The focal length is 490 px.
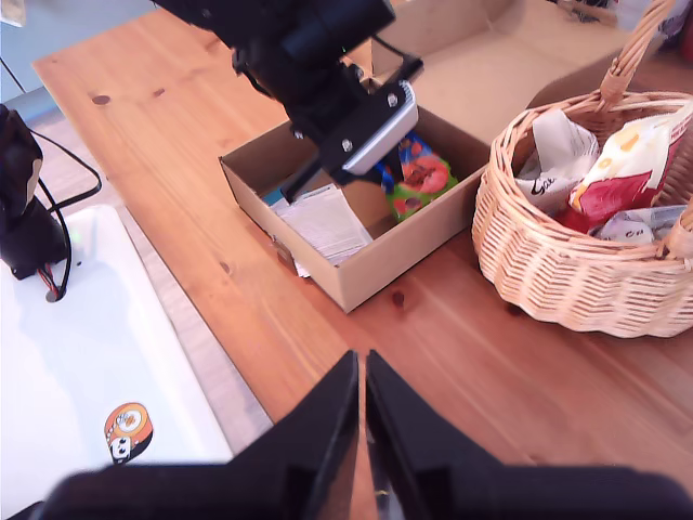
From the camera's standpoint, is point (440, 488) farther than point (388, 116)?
No

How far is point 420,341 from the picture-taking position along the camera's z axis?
0.421 metres

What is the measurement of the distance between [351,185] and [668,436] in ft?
1.189

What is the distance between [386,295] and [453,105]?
215 mm

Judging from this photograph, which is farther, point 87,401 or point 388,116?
point 87,401

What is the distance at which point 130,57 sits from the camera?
770 mm

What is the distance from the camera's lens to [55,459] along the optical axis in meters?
0.392

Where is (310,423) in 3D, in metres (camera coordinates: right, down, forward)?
(-0.008, 0.030, 0.091)

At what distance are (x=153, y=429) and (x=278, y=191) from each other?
272 millimetres

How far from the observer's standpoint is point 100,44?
0.809 metres

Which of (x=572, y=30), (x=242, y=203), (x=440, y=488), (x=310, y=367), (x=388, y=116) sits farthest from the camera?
(x=572, y=30)

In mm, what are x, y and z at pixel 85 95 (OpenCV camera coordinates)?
(-391, -243, 716)

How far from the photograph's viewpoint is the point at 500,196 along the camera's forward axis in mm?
357

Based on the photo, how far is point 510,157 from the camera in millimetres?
379

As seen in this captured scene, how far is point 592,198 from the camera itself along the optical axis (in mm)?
350

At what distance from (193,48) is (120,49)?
4.95 inches

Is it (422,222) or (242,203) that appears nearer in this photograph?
(422,222)

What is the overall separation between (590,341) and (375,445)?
13.80 inches

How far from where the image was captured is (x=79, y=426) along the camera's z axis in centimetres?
40.7

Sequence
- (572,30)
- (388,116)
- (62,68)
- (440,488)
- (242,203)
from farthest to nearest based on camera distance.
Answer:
(62,68) → (572,30) → (242,203) → (388,116) → (440,488)

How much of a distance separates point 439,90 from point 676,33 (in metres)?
0.343

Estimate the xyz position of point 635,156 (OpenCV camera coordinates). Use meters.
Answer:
(0.184, -0.070, 0.323)

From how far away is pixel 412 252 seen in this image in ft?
1.454
